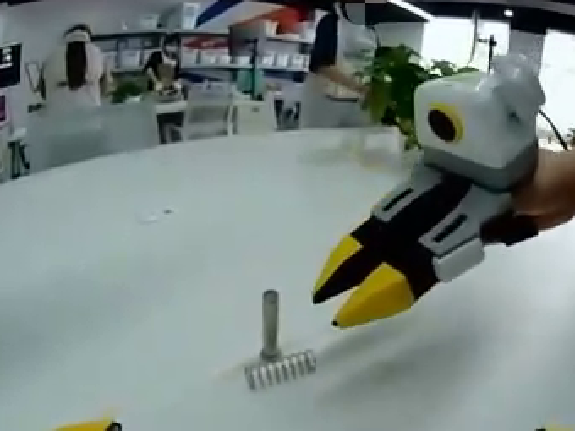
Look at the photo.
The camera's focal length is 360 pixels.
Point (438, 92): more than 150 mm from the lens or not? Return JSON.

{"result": true}

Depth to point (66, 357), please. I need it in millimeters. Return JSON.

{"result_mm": 240}

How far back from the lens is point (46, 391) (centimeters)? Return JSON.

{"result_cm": 20.3}

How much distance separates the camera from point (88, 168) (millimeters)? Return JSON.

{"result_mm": 860}

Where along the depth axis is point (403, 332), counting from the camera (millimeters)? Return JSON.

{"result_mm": 287}

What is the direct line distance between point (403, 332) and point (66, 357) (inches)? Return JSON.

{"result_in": 11.5}

